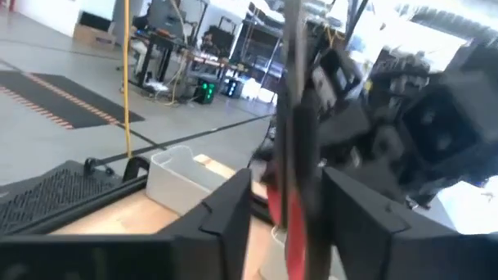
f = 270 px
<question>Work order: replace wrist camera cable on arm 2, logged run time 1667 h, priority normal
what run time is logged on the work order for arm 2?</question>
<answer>The logged run time is 1667 h.</answer>
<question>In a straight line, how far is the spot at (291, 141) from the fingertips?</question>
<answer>2.1 cm.</answer>
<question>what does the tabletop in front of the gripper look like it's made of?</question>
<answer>It looks like light-coloured wood.</answer>
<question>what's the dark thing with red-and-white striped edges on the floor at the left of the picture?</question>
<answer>a dark floor mat</answer>
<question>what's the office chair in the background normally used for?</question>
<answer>sitting at a desk</answer>
